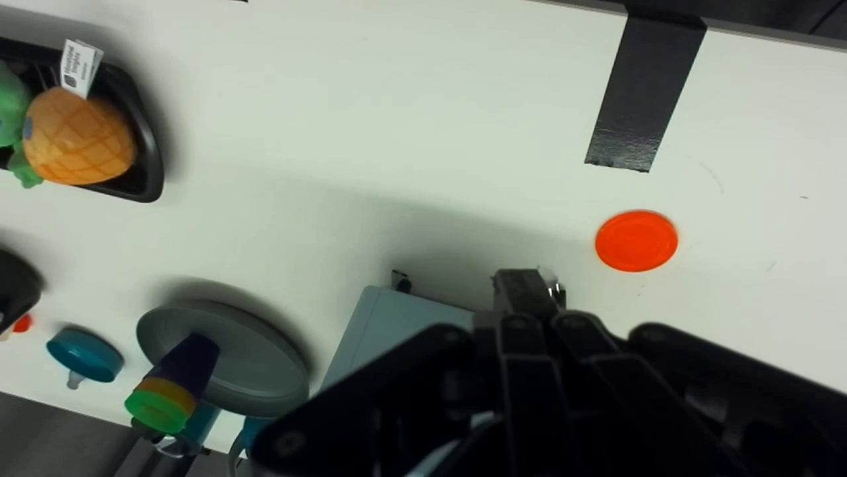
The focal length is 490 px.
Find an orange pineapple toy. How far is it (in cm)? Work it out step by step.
Pixel: (83, 138)
Opposite edges: (67, 184), (92, 99)
Apparent size = √((92 − 67)² + (184 − 99)²) = 89 px
True size ≈ 7.8 cm
Depth = focal length × true size ÷ apparent size = 490 × 7.8 ÷ 89 = 42.9 cm
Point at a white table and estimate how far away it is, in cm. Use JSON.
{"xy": [410, 113], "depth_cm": 39.6}
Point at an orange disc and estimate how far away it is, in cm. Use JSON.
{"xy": [636, 241], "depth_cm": 42.8}
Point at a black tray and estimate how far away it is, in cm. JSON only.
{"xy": [150, 171], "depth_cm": 46.3}
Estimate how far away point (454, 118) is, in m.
0.390
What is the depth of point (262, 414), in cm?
73.9
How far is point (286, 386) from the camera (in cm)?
69.3
